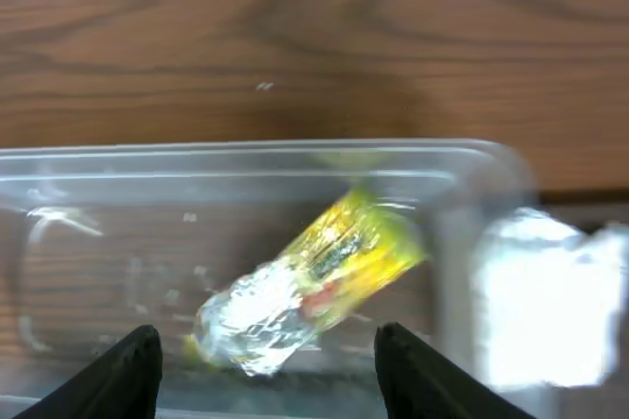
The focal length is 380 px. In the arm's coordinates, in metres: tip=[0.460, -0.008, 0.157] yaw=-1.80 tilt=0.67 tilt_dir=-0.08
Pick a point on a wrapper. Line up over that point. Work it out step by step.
Wrapper: pixel (311, 285)
Going straight down, the gripper lands at: (290, 314)
Error right in the picture ≈ 0.012 m
Error up in the picture ≈ 0.015 m
Picture right, in the arm's axes = (cos(yaw), sin(yaw)) = (cos(-1.80), sin(-1.80)) = (-0.227, -0.974)
Picture up, in the arm's axes = (-sin(yaw), cos(yaw)) = (0.974, -0.227)
Move = error right × picture right + error up × picture up = 0.012 × (-0.227, -0.974) + 0.015 × (0.974, -0.227) = (0.012, -0.015) m
Goal = tip + move = (0.460, -0.008) + (0.012, -0.015) = (0.472, -0.023) m
Length of the move = √(0.012² + (-0.015)²) = 0.019 m
Lined up to begin with (within 0.02 m)? 0.019 < 0.02, so yes
